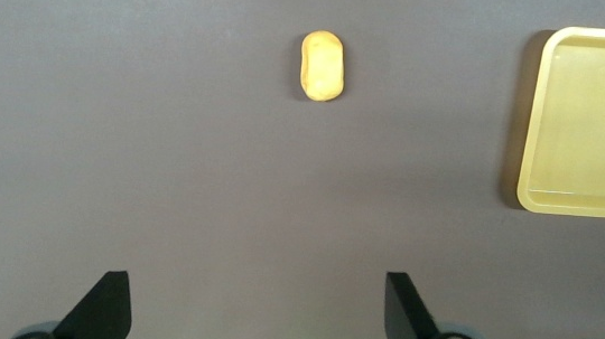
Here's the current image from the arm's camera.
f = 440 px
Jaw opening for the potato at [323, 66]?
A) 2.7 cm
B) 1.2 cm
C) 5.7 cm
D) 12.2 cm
C
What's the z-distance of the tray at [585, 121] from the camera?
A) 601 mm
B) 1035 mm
A
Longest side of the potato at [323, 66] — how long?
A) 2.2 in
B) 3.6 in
B
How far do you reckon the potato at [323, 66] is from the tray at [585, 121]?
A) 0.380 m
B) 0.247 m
A
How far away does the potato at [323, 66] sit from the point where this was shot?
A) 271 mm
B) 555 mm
B
